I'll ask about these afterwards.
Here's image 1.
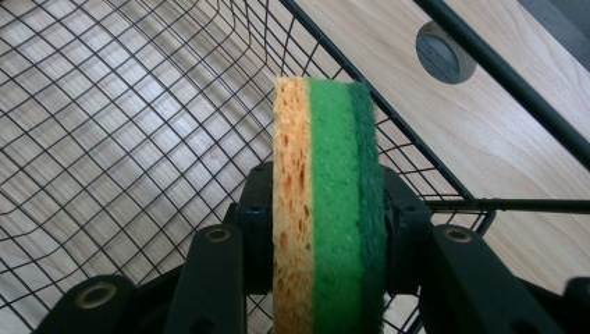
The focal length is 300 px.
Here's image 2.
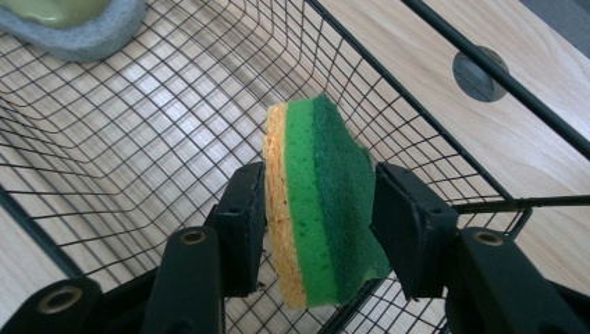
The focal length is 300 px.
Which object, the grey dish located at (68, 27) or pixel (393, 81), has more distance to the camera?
the grey dish located at (68, 27)
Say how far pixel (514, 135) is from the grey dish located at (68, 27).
12.3 inches
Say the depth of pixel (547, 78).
9.6 inches
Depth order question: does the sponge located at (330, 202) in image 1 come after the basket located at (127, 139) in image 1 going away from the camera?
nope
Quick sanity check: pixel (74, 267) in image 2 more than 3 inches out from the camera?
yep
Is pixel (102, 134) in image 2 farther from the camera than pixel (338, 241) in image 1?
yep
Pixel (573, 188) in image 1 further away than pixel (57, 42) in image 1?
yep
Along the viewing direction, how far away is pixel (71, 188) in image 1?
5.9 inches
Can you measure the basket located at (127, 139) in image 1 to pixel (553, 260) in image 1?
10.9 inches
